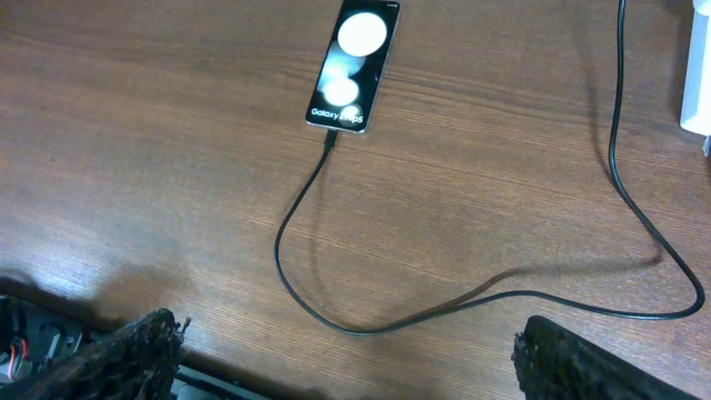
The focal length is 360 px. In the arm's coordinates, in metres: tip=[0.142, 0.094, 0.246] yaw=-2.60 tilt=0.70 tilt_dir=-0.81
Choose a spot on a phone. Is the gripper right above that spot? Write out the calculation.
Phone: at (339, 110)
Spot straight below the gripper: (403, 303)
Error right in the picture ≈ -0.063 m
Error up in the picture ≈ 0.204 m
Picture right, in the arm's axes = (cos(yaw), sin(yaw)) = (cos(-2.60), sin(-2.60)) = (-0.857, -0.516)
Picture up, in the arm's axes = (-sin(yaw), cos(yaw)) = (0.516, -0.857)
Move = error right × picture right + error up × picture up = -0.063 × (-0.857, -0.516) + 0.204 × (0.516, -0.857) = (0.159, -0.142) m
Target = tip + move = (0.142, 0.094) + (0.159, -0.142) = (0.301, -0.048) m
Distance to move = √(0.159² + (-0.142)²) = 0.213 m
Lined up (within 0.02 m)? 0.213 ≥ 0.02, so no
